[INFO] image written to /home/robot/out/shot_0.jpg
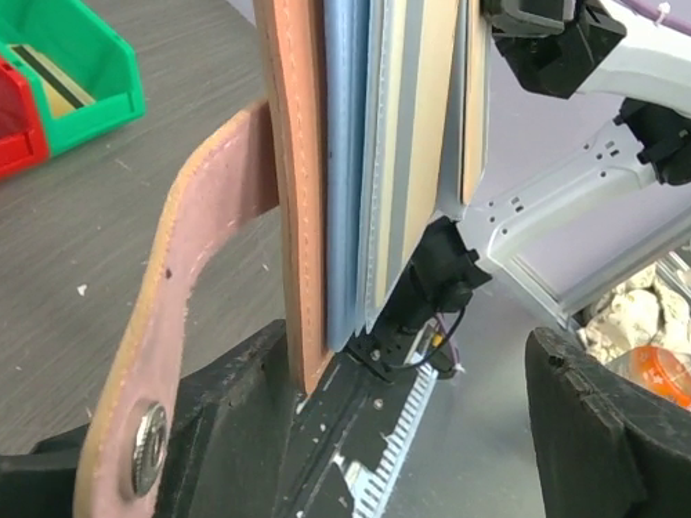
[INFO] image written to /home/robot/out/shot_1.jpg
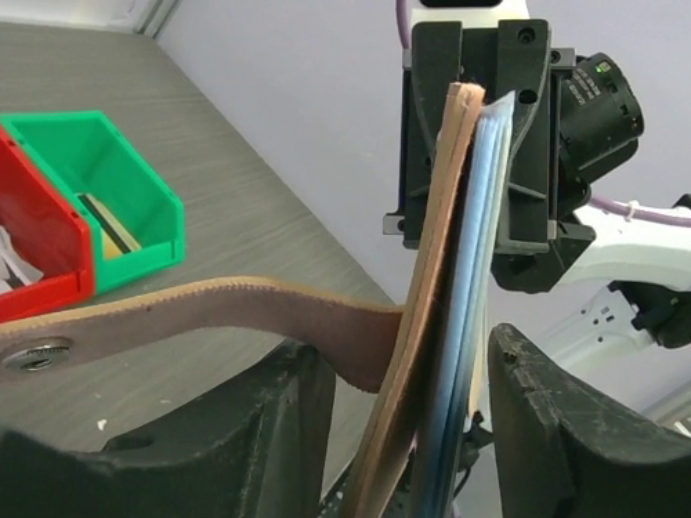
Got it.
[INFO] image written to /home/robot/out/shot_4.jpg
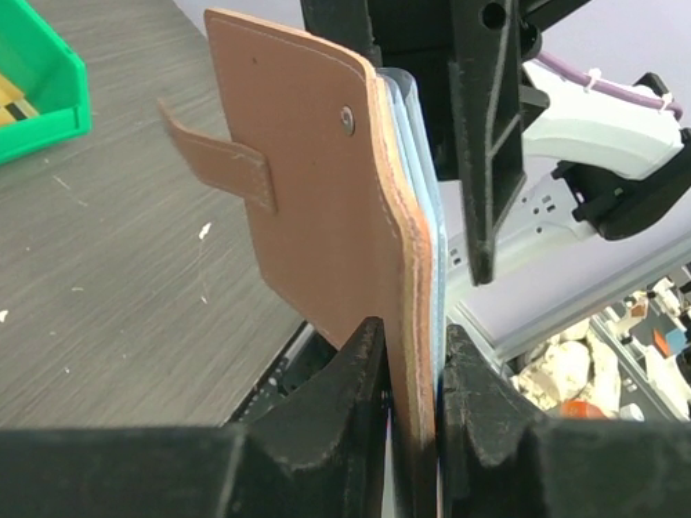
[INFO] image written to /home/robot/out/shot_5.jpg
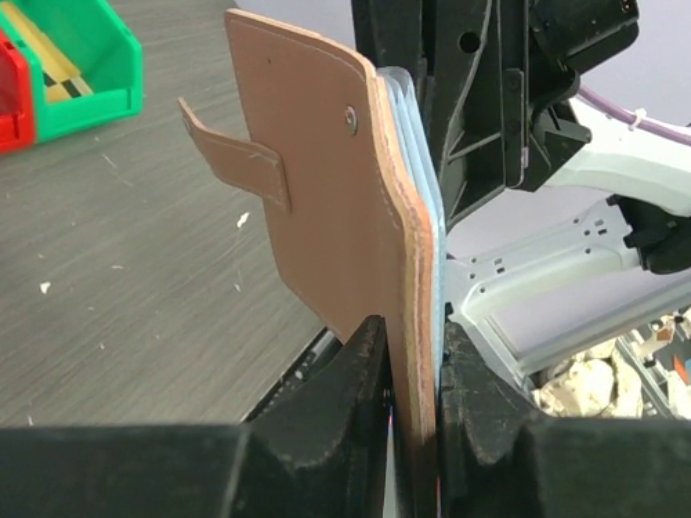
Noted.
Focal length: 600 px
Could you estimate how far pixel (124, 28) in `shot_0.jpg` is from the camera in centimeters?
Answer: About 73.5 cm from the camera.
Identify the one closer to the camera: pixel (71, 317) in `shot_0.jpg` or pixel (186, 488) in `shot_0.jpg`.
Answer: Pixel (186, 488) in `shot_0.jpg` is closest.
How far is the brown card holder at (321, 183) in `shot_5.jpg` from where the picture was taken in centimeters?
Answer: Estimated at 16.3 cm.
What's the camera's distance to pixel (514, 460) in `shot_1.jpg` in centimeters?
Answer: 8.9 cm or so.
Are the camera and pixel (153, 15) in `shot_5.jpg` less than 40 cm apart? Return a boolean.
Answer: False
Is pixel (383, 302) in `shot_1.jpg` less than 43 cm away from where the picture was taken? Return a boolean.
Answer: False
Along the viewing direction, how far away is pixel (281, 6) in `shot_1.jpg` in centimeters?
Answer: Maybe 94.0 cm.
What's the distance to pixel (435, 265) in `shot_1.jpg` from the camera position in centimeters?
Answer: Roughly 10.6 cm.
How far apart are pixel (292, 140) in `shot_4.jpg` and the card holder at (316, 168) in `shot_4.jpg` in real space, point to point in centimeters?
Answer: approx 1.4 cm
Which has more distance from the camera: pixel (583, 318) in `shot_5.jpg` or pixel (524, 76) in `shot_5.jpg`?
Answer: My answer is pixel (583, 318) in `shot_5.jpg`.
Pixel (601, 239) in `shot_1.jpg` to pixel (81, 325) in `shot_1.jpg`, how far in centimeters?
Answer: It's about 37.9 cm.
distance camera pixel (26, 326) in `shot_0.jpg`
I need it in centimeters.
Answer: Looks like 47.7 cm.
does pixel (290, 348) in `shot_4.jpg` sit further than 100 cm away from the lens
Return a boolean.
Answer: False
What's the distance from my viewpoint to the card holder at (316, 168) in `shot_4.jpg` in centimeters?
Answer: The camera is 15.9 cm from the card holder at (316, 168) in `shot_4.jpg`.
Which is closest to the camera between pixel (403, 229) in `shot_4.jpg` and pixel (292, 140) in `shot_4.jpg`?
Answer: Pixel (403, 229) in `shot_4.jpg`, by the look of it.
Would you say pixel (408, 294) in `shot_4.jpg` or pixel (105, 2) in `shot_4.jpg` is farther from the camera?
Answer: Pixel (105, 2) in `shot_4.jpg` is the more distant one.
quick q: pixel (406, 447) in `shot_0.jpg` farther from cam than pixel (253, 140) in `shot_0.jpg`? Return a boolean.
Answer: True
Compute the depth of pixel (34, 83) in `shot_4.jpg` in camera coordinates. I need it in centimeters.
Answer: Maybe 59.5 cm.
